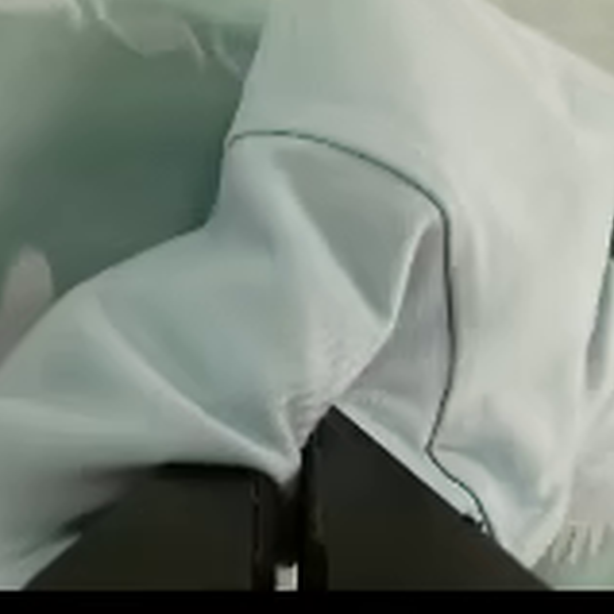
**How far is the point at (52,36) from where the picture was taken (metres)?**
Around 0.205 metres.

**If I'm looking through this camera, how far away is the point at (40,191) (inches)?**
About 8.3 inches from the camera.

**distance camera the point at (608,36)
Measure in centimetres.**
The point at (608,36) sits about 35.5 centimetres away.

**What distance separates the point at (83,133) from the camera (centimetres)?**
Close to 21.6 centimetres.

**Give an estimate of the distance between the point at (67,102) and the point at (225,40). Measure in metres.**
My estimate is 0.048 metres.

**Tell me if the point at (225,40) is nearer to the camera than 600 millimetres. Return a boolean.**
True

